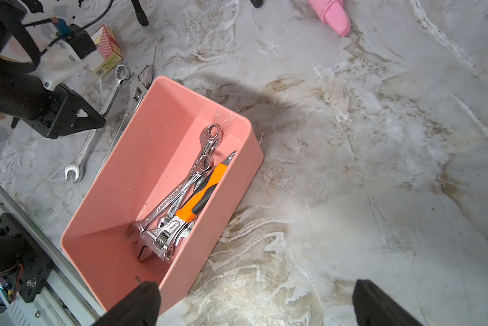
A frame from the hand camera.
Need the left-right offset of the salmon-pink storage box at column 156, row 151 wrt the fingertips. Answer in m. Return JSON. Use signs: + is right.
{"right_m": -0.151}
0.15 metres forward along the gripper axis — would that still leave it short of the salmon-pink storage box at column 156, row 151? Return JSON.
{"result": true}
